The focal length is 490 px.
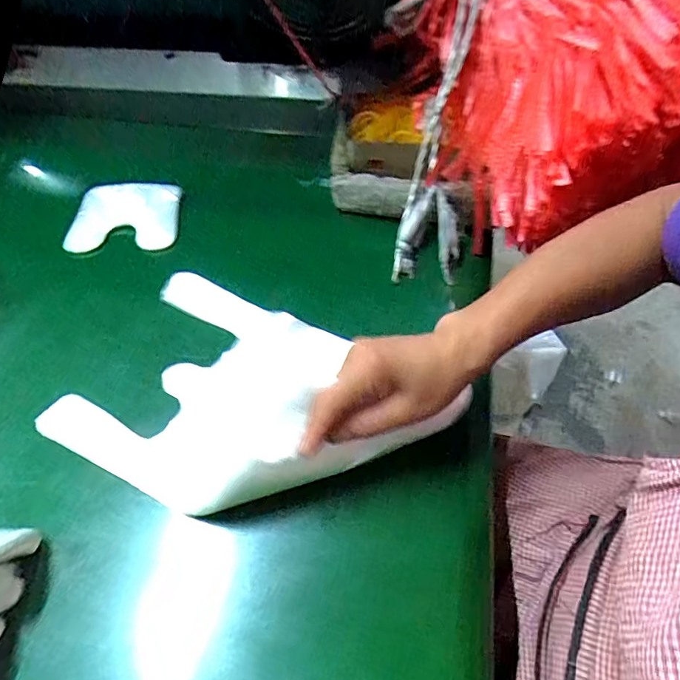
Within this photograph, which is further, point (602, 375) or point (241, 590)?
point (602, 375)

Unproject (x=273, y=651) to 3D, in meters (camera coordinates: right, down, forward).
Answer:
(-0.045, 0.209, 0.325)

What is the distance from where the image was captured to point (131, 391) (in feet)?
1.47

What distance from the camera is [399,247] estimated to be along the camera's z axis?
0.53m

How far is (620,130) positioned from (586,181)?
45 mm

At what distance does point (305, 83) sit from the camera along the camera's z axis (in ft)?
2.09

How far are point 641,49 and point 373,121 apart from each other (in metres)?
0.26

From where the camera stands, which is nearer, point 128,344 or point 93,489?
point 93,489

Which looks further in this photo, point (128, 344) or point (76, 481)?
point (128, 344)

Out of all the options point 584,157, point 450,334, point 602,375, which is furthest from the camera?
point 602,375

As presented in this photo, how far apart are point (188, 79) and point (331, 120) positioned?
0.700 ft

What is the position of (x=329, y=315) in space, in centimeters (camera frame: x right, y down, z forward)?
(-1.7, -3.8, 75.3)

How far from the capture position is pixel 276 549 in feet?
1.20

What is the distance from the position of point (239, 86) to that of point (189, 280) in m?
0.29

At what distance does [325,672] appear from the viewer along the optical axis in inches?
12.43

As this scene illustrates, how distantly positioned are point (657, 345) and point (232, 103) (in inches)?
43.02

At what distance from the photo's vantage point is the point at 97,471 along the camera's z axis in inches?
15.80

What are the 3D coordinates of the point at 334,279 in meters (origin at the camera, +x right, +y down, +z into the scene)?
(-0.008, -0.088, 0.702)

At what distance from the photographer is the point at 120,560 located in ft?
1.20

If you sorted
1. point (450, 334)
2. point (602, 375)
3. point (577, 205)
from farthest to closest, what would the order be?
point (602, 375) > point (577, 205) > point (450, 334)

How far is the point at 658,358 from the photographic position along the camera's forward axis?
3.898 feet

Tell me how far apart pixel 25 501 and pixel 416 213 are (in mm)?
451

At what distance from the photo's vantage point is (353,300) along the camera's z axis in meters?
0.71
